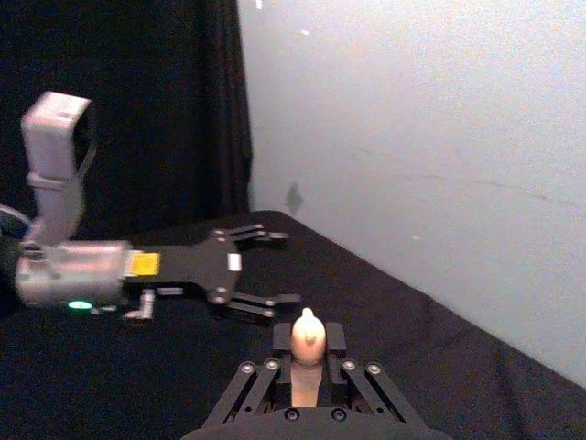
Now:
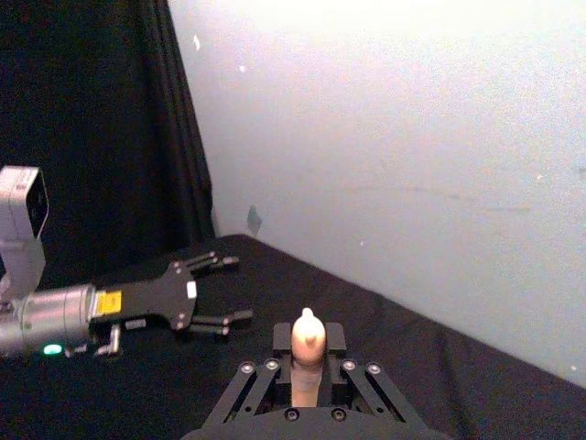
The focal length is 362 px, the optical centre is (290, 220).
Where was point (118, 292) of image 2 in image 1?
[155, 254]
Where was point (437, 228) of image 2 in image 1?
[512, 231]
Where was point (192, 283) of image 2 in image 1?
[235, 255]
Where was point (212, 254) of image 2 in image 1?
[259, 226]
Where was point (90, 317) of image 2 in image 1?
[124, 277]
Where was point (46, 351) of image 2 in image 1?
[73, 306]
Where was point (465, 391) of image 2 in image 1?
[529, 422]
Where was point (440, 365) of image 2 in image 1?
[498, 385]
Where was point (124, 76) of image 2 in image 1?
[178, 31]
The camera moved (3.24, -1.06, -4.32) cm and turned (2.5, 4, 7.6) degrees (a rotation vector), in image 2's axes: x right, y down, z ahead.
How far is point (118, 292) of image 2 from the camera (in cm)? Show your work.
Match in image 1: (155, 254)
Lens distortion: small
Without the rotation = (155, 254) rotated by (-2.5, -4, -7.6) degrees = (132, 291)
Disparity in x = 132 - 118 = 14 px
Pixels from centre = 132 - 290 = -158 px
Depth = (focal length · move right - pixels from centre · move ahead) / disparity = (362 · 3.24 - (-158) · (-4.32)) / 14 = (1172.88 - 682.56) / 14 = 490.32 / 14 = 35.0 cm
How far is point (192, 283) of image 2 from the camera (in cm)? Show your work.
Match in image 1: (235, 255)
Lens distortion: small
Without the rotation = (235, 255) rotated by (-2.5, -4, -7.6) degrees = (215, 280)
Disparity in x = 215 - 192 = 23 px
Pixels from centre = 215 - 290 = -75 px
Depth = (focal length · move right - pixels from centre · move ahead) / disparity = (362 · 3.24 - (-75) · (-4.32)) / 23 = (1172.88 - 324) / 23 = 848.88 / 23 = 36.9 cm
